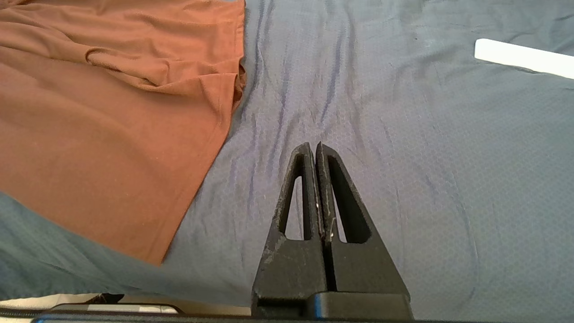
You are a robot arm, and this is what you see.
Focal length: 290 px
The estimated depth of the surface at (128, 164) from the camera is 36.3 centimetres.
The depth of the surface at (140, 171) is 36.1 centimetres.
In camera coordinates, the surface at (34, 204) has a depth of 34.5 centimetres.
The surface at (389, 210) appears at a camera distance of 35.2 centimetres.
Looking through the camera, the surface at (458, 301) is about 31.6 centimetres away.
The distance between the lens and the surface at (477, 238) is 33.2 centimetres.
